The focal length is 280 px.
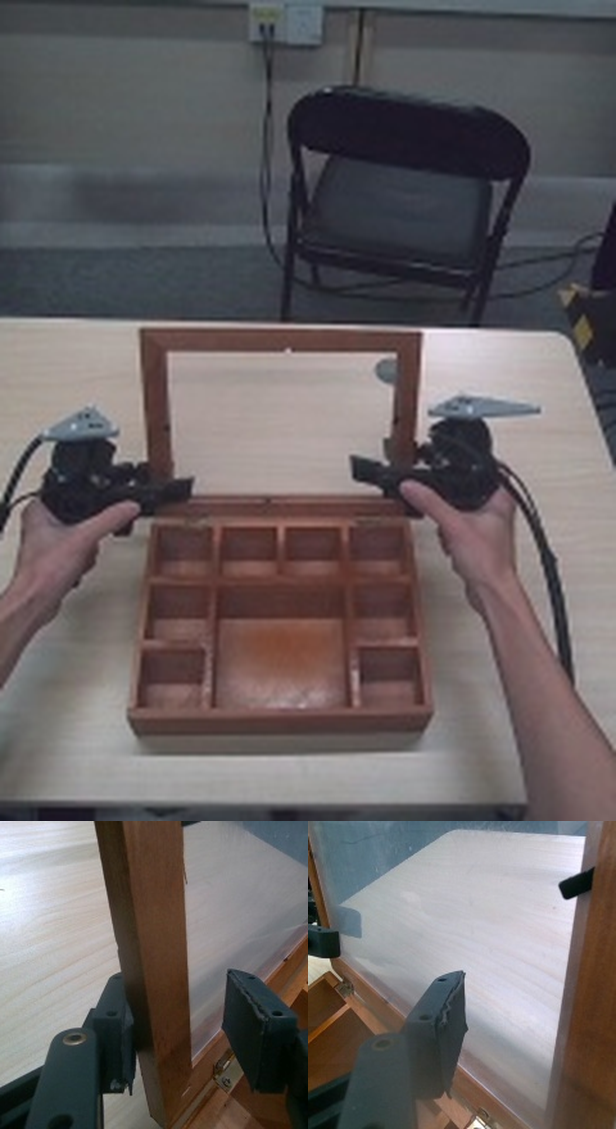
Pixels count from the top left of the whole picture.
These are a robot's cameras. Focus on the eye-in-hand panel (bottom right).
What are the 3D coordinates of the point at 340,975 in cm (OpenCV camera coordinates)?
(-10.3, 0.0, 26.2)

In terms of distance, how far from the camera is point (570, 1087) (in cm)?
7.7

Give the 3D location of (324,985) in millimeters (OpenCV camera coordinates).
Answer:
(-120, 10, 271)

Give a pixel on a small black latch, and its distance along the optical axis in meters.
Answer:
[576,883], 0.056 meters

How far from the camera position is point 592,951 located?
5.9 centimetres

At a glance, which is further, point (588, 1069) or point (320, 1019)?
point (320, 1019)

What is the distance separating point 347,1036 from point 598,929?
21.4 cm

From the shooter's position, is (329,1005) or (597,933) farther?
(329,1005)

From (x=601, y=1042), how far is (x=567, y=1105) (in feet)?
0.085

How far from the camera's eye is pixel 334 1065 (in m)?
0.224

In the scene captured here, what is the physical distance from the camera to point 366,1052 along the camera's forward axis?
0.069m

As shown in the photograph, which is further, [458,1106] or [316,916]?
[316,916]

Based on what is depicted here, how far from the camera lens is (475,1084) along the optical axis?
0.411 feet

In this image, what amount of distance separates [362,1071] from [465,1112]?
0.231ft

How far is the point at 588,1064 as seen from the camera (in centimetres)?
7.0

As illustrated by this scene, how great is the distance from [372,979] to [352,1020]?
0.038 m

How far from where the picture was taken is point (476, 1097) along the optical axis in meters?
0.125

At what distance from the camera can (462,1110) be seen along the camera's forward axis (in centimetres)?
12.0
